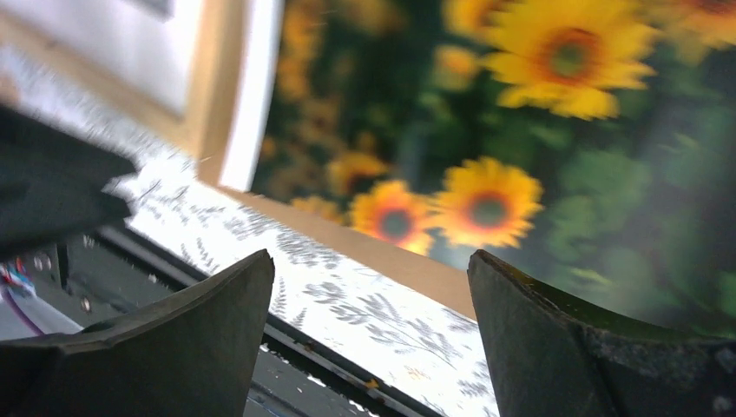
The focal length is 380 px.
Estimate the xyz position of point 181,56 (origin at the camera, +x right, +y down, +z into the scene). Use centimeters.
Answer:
(-11.5, -9.5, 22.6)

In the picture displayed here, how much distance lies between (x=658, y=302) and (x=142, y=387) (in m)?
0.21

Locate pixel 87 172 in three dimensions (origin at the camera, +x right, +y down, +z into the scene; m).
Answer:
(-0.114, -0.016, 0.148)

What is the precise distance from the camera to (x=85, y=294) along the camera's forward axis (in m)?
0.36

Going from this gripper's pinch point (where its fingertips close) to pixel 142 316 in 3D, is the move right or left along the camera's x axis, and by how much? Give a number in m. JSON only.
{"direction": "left", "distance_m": 0.051}

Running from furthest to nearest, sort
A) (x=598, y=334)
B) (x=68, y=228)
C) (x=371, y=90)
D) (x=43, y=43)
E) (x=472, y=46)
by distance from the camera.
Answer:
(x=43, y=43)
(x=371, y=90)
(x=472, y=46)
(x=68, y=228)
(x=598, y=334)

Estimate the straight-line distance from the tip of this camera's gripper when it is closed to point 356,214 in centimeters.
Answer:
7.1

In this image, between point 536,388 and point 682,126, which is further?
point 682,126

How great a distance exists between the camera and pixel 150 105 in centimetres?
25.0

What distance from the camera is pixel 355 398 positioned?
27.3cm

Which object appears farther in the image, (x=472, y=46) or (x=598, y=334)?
(x=472, y=46)

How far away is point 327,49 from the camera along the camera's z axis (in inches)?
7.56

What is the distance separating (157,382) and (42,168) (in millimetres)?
117

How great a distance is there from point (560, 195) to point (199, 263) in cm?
25.3

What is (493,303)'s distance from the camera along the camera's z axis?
0.12 metres

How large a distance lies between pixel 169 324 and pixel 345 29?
0.16 m

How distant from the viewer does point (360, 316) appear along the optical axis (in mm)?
245

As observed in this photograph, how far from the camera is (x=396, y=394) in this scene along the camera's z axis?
25.8 centimetres

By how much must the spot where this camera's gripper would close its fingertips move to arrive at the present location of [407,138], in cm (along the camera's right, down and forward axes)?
(1.9, -5.6, 4.3)

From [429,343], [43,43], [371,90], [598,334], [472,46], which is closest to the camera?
[598,334]

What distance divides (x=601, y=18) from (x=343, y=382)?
0.26m

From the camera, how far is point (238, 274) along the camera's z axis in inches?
4.50

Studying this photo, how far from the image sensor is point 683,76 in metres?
0.14

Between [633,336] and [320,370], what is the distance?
0.813 ft

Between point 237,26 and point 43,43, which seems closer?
point 237,26

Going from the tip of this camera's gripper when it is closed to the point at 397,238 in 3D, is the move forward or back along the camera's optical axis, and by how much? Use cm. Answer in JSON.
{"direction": "forward", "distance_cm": 6.5}

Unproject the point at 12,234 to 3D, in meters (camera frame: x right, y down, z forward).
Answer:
(-0.128, 0.008, 0.133)
